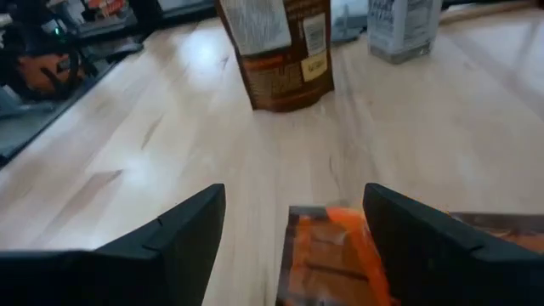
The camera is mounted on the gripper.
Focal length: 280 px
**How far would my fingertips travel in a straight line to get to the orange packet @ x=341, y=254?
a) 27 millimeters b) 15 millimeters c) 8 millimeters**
a

